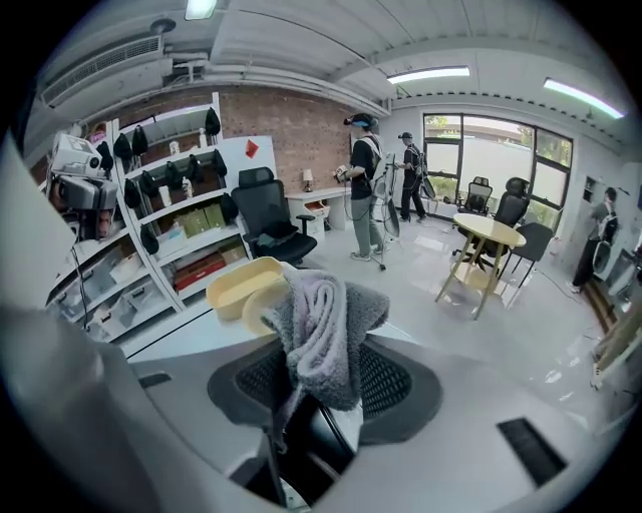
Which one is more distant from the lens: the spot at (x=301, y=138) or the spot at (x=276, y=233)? the spot at (x=301, y=138)
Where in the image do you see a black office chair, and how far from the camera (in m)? (x=263, y=215), 1.5 m
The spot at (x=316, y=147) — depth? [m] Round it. approximately 2.5 m
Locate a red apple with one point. red apple not visible
